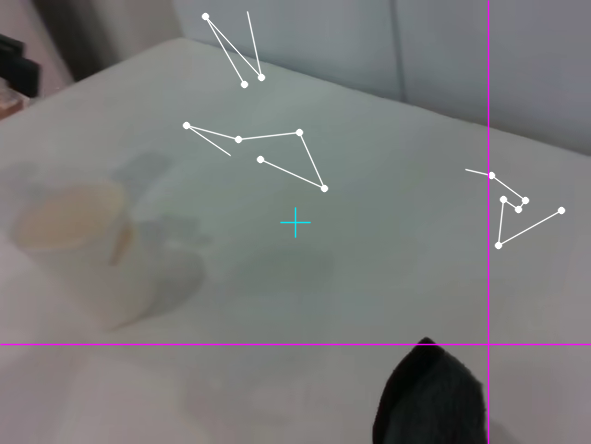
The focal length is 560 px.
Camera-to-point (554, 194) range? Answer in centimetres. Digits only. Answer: 36.3
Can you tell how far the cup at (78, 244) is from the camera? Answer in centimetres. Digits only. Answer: 32.3
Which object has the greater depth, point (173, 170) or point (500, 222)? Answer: point (173, 170)
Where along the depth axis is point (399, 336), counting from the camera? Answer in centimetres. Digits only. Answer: 31.0
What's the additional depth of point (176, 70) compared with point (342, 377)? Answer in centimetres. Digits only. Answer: 39.1
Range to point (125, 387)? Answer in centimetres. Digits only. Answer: 32.9
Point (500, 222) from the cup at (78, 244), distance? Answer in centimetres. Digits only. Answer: 25.6
